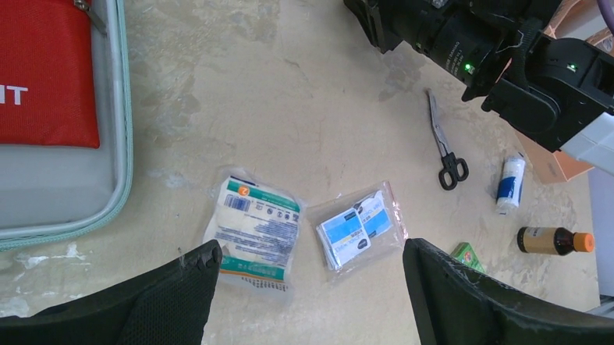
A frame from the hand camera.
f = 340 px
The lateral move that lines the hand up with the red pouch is nineteen centimetres left.
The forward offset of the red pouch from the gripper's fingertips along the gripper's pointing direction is thirteen centimetres.
